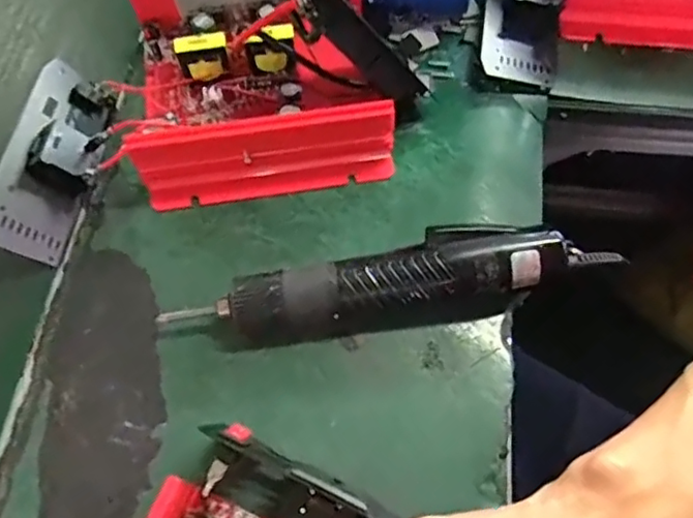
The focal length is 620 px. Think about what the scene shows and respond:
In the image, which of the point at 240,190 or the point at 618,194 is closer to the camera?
the point at 240,190

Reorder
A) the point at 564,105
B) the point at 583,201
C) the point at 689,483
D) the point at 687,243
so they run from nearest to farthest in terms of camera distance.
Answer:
the point at 689,483 < the point at 564,105 < the point at 687,243 < the point at 583,201

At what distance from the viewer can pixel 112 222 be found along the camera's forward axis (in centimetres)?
40.5

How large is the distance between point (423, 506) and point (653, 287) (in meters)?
0.94

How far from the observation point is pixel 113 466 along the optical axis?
0.34 metres

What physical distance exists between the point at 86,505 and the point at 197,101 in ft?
0.85

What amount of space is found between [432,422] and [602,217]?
0.85 metres

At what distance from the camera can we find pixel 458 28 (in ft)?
1.54

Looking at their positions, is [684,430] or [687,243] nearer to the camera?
[684,430]

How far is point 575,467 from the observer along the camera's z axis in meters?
0.26

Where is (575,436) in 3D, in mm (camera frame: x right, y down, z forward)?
(226, 175, 605)

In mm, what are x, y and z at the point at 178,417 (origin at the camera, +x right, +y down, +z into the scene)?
(-97, 91, 357)

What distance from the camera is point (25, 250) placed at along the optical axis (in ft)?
1.27

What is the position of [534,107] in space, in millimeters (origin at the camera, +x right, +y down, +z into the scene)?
(133, -108, 435)

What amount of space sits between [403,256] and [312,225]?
0.08m

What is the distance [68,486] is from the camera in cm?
34.1

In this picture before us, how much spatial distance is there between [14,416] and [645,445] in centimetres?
33.5

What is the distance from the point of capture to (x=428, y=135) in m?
0.43

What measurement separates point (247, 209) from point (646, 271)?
0.92 m

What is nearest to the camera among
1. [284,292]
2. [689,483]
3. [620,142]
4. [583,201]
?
[689,483]

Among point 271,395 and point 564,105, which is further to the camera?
point 564,105

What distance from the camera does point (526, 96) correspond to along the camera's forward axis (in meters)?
0.43

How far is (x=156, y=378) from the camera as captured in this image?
1.198 ft
